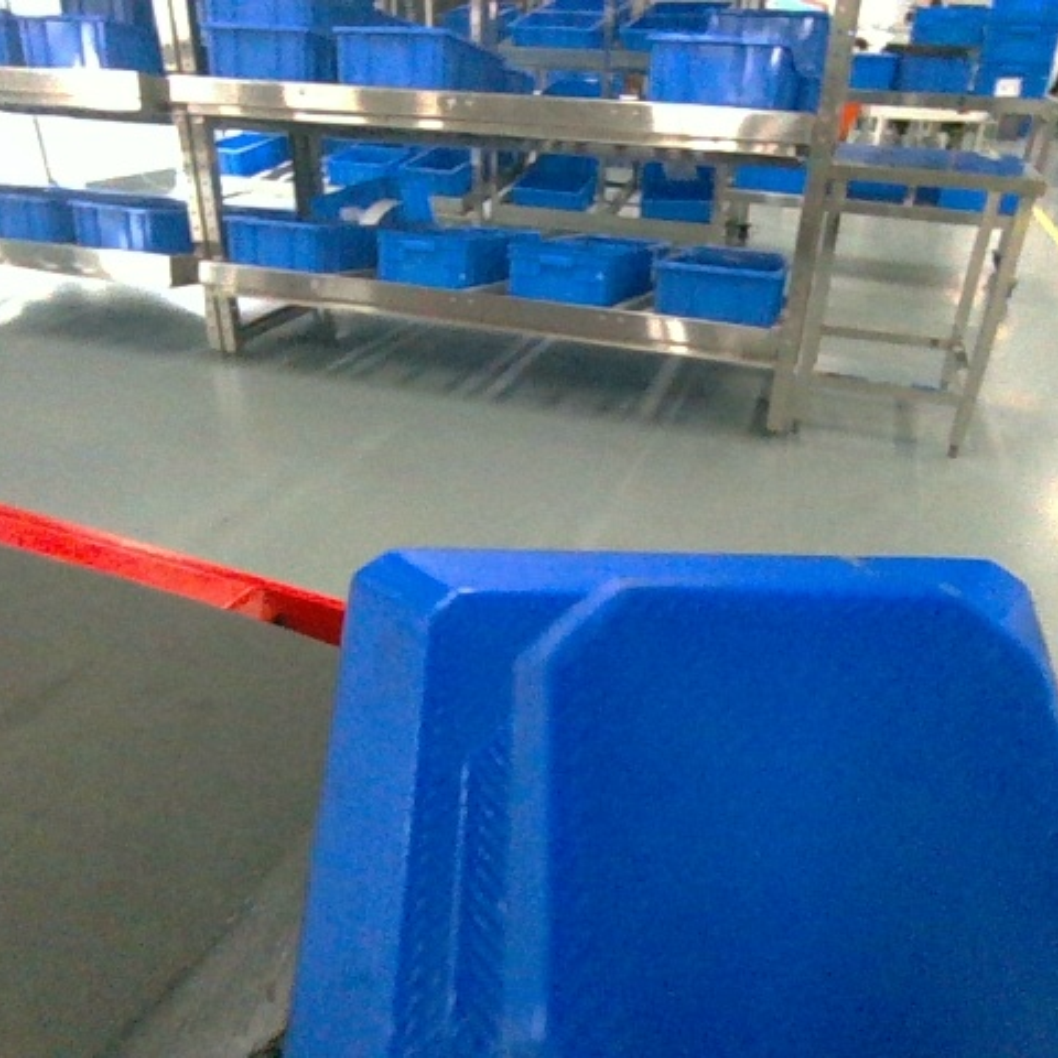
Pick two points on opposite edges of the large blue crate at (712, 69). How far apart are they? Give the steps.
Physical size: about 37.0 cm
Opposite edges: (652, 65), (797, 75)
Size in the image = sqrt((797 - 652)^2 + (75 - 65)^2) = 145 px
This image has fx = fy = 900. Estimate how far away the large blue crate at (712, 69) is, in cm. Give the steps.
Distance = focal length * physical size / size in the image = 900 * 37.0 / 145 = 229.7 cm
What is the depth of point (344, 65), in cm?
249.8
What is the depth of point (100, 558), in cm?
54.2
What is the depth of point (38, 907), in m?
0.327
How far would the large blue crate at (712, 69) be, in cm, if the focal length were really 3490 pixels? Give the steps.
Distance = focal length * physical size / size in the image = 3490 * 37.0 / 145 = 890.6 cm
